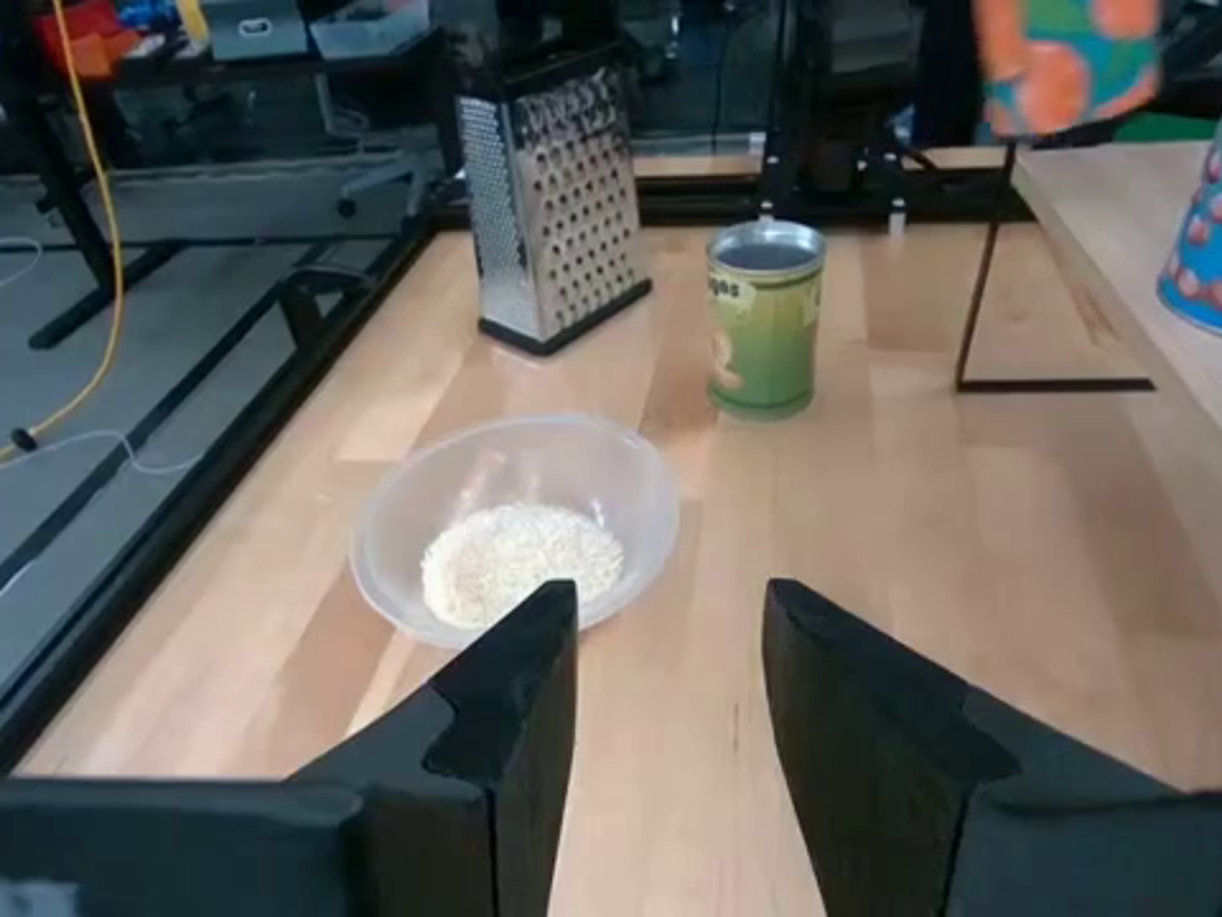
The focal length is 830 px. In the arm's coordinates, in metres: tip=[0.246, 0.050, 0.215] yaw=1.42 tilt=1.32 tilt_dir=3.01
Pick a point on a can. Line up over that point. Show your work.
Can: pixel (767, 255)
Going straight down, the gripper lands: below the image
Gap right in the image ≈ 0.083 m
Gap up in the image ≈ 0.383 m
Image right, in the arm's axes = (cos(yaw), sin(yaw)) = (cos(1.42), sin(1.42)) = (0.150, 0.989)
Image up, in the arm's axes = (-sin(yaw), cos(yaw)) = (-0.989, 0.150)
Move = gap right · image right + gap up · image up = 0.083 · (0.150, 0.989) + 0.383 · (-0.989, 0.150) = (-0.366, 0.140) m
Target = tip + move = (0.246, 0.050) + (-0.366, 0.140) = (-0.120, 0.190) m
Length of the move = √((-0.366)² + 0.140²) = 0.392 m
Lined up before moving (within 0.02 m)? 0.392 ≥ 0.02, so no
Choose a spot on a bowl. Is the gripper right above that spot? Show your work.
Bowl: pixel (563, 459)
Going straight down, the gripper lands: below the image
Gap right in the image ≈ -0.041 m
Gap up in the image ≈ 0.294 m
Image right, in the arm's axes = (cos(yaw), sin(yaw)) = (cos(1.42), sin(1.42)) = (0.150, 0.989)
Image up, in the arm's axes = (-sin(yaw), cos(yaw)) = (-0.989, 0.150)
Move = gap right · image right + gap up · image up = -0.041 · (0.150, 0.989) + 0.294 · (-0.989, 0.150) = (-0.297, 0.004) m
Target = tip + move = (0.246, 0.050) + (-0.297, 0.004) = (-0.051, 0.054) m
Length of the move = √((-0.297)² + 0.004²) = 0.297 m
Lined up (within 0.02 m)? 0.297 ≥ 0.02, so no
